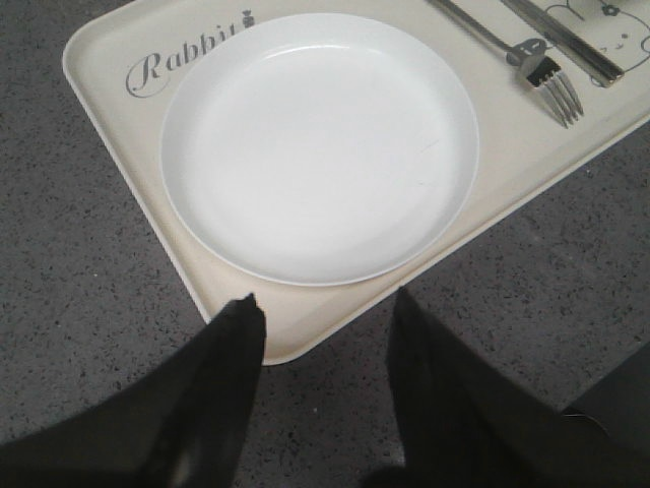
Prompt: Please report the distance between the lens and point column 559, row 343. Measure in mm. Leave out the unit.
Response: 255

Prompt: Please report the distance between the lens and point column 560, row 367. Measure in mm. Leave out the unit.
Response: 250

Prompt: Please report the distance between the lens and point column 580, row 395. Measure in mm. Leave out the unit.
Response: 245

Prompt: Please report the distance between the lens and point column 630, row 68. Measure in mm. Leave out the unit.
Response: 320

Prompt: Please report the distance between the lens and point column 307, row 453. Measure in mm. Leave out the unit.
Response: 237

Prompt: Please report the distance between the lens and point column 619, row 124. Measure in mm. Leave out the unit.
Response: 304

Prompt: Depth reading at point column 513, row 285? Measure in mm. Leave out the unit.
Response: 268

